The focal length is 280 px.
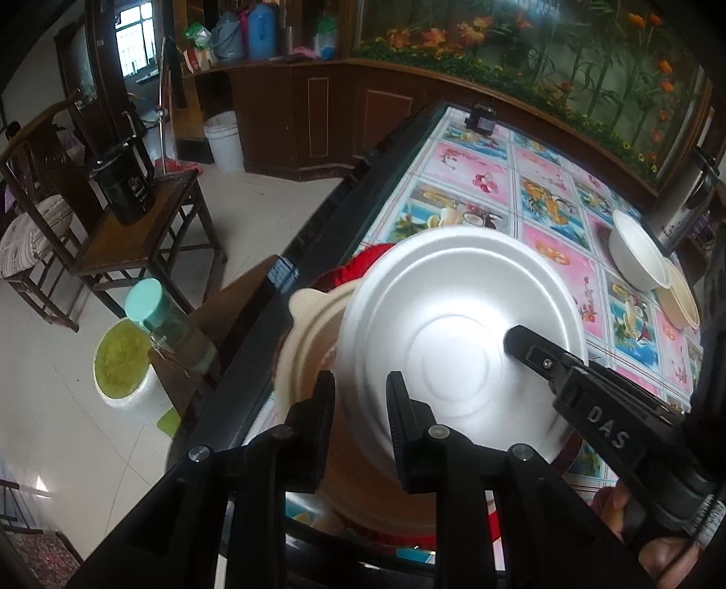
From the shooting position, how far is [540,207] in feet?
1.062

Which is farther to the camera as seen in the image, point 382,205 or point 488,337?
point 382,205

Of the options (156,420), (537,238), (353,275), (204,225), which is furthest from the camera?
(204,225)

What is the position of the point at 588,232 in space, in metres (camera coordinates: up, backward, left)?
(0.116, -0.314, -0.355)

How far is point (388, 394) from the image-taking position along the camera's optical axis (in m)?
0.106

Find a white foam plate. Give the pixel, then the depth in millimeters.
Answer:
[454, 317], 148 millimeters

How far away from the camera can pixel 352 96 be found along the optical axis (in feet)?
3.555

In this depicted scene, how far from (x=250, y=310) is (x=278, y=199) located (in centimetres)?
134.3

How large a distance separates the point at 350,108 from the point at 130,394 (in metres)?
1.466

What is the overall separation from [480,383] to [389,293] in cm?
7.5

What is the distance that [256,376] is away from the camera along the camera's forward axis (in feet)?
0.582

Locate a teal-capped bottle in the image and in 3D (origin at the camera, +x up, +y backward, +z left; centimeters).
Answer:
[150,299], at (0.9, -26.9, 25.4)

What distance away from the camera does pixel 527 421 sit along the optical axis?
0.401ft

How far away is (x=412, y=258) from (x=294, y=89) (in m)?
1.367

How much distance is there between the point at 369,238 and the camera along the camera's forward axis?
0.836 feet

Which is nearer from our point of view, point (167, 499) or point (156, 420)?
point (167, 499)

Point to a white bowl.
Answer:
(635, 258)

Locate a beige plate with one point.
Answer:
(309, 331)

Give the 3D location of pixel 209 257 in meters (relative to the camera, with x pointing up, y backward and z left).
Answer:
(0.219, -1.089, 0.660)

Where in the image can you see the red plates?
(363, 267)

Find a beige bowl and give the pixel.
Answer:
(681, 299)

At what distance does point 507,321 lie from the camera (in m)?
0.145

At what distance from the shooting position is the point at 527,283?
13.1cm
